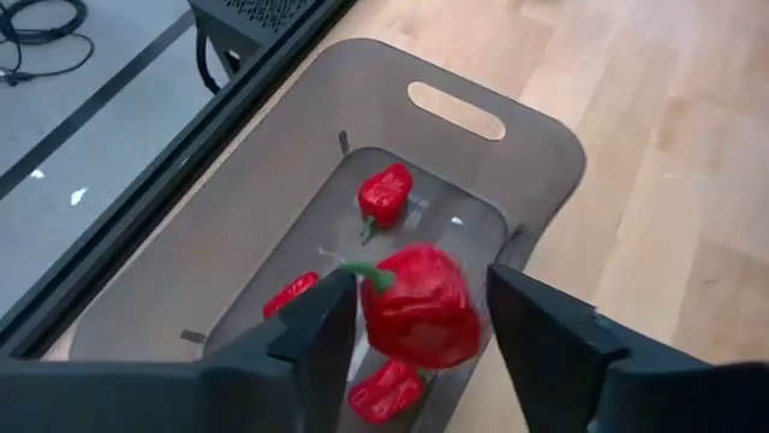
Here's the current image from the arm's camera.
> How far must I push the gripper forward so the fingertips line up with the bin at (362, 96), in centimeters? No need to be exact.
About 14 centimeters.
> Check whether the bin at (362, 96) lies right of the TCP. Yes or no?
No.
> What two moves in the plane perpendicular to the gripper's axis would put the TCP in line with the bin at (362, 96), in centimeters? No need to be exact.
3 centimeters to the left; 5 centimeters up.
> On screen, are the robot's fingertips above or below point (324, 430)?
Above.
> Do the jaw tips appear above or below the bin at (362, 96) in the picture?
Below.
